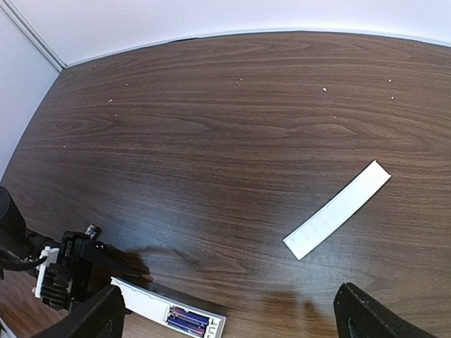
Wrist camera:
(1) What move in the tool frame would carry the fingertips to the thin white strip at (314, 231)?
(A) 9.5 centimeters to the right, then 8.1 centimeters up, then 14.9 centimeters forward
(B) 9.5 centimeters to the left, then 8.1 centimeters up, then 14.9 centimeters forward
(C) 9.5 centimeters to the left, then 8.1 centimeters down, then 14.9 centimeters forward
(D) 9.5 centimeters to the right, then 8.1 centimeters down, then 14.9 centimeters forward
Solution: (D)
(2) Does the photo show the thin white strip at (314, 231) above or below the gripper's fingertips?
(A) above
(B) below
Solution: (A)
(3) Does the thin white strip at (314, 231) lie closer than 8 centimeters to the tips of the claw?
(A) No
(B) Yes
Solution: (A)
